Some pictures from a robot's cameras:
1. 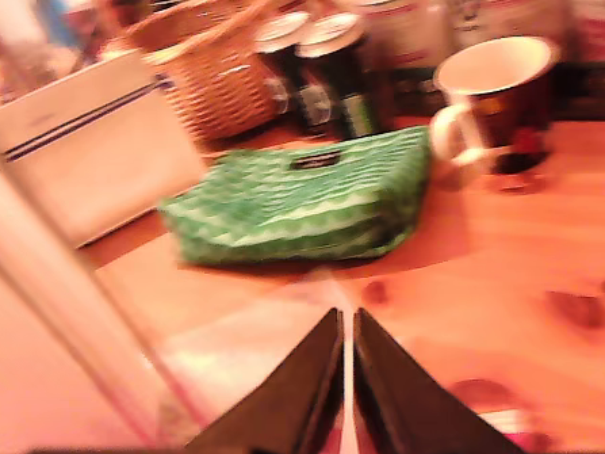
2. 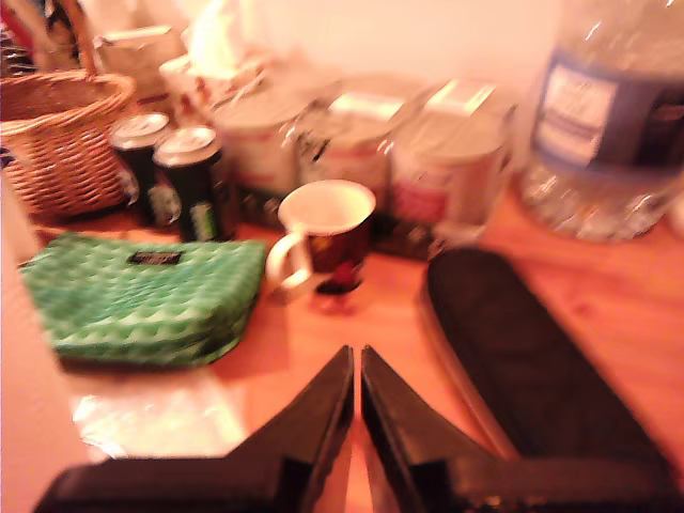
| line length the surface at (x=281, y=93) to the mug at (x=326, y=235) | 0.224 metres |
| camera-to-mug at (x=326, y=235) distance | 0.406 metres |
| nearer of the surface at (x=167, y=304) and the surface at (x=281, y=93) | the surface at (x=167, y=304) |
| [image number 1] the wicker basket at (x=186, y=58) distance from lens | 0.615 metres |
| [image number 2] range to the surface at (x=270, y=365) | 0.392 metres |
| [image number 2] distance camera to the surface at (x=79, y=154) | 0.517 metres |
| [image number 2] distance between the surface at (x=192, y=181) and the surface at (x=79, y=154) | 0.154 metres |
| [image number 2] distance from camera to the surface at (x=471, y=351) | 0.353 metres |
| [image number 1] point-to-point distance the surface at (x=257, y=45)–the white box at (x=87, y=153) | 0.190 metres |
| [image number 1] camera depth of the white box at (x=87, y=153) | 0.587 metres |
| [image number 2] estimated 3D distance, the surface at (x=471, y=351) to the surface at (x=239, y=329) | 0.189 metres |
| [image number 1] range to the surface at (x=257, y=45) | 0.585 metres |
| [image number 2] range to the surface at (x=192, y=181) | 0.461 metres |
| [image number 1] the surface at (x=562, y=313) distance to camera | 0.354 metres |
